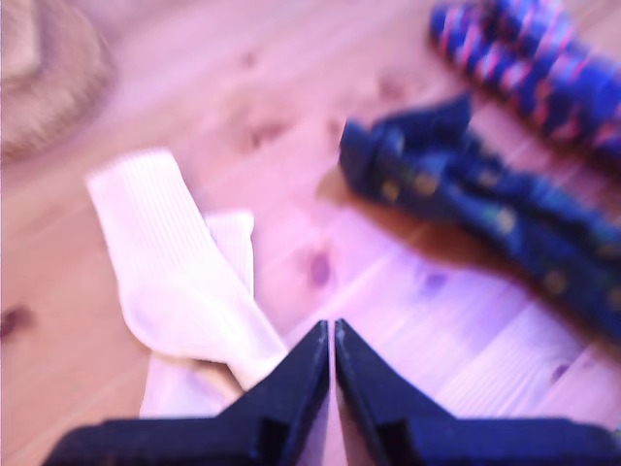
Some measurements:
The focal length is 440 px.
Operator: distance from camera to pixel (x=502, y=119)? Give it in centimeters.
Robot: About 38.4 centimeters from the camera.
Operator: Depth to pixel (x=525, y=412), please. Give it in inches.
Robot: The camera is 11.0 inches from pixel (x=525, y=412).
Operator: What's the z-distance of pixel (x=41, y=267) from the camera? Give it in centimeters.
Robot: Maybe 32.6 centimeters.
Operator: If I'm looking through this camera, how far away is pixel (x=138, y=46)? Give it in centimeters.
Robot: Approximately 42.7 centimeters.
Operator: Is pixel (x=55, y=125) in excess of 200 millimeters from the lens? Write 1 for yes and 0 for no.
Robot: 1
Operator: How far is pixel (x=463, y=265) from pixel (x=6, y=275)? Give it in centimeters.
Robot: ~33.6 centimeters
